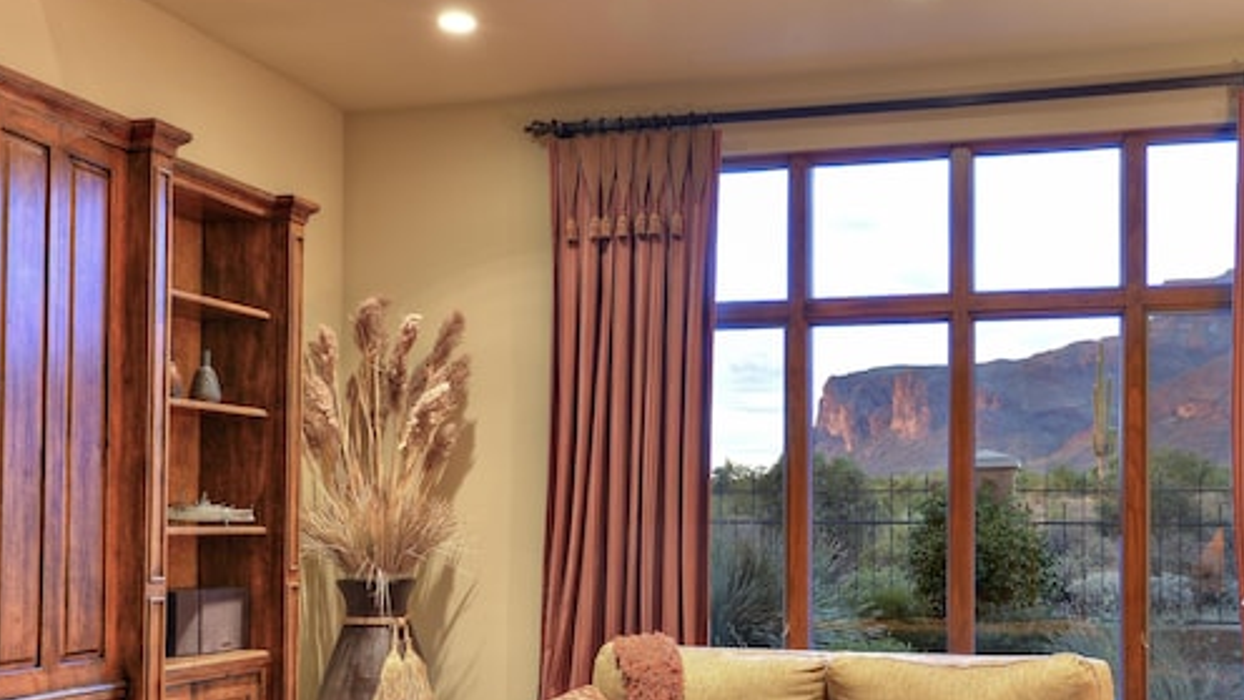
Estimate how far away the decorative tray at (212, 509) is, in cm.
403.1
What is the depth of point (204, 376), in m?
4.074
